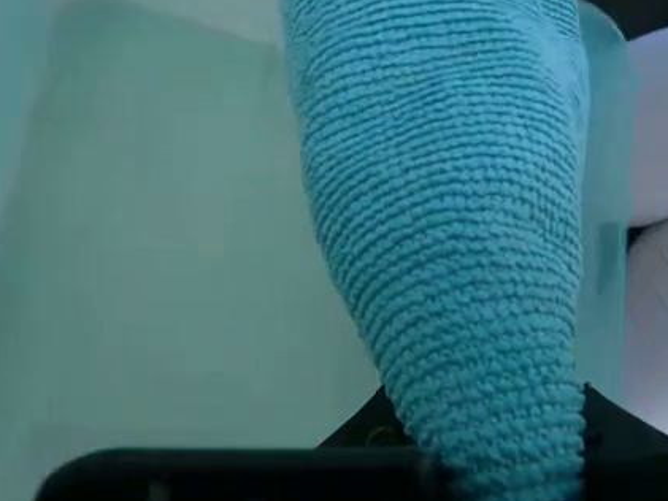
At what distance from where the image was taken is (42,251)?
0.174 meters

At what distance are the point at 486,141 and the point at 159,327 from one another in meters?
0.142

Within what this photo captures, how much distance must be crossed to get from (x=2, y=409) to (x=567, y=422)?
0.551 ft

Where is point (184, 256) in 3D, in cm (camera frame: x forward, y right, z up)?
(18.6, -5.1, -0.2)

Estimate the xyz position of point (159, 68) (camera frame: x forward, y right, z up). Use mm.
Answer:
(192, -61, 64)

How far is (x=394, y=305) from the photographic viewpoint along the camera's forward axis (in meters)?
0.069

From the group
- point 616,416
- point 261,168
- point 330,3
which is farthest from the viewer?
point 261,168

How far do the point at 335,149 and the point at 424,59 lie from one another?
0.76 inches

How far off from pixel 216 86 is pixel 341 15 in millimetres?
125

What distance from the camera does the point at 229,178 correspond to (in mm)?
194

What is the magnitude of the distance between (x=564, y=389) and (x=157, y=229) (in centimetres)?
15.4

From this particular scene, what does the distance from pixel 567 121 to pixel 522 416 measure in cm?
4.8

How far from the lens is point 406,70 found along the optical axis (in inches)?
3.02

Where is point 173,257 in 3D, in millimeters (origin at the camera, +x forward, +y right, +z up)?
(185, -54, -2)

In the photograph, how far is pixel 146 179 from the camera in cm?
18.6

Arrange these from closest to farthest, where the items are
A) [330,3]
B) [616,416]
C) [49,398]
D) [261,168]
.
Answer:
[616,416]
[330,3]
[49,398]
[261,168]

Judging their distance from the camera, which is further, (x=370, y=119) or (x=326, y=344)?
(x=326, y=344)

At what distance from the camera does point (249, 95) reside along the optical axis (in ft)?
0.656

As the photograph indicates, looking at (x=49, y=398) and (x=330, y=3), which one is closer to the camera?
(x=330, y=3)

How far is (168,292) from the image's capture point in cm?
18.3

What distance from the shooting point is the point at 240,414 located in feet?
0.605

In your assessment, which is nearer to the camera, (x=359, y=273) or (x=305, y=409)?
(x=359, y=273)

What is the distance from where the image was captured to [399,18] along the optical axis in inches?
3.10
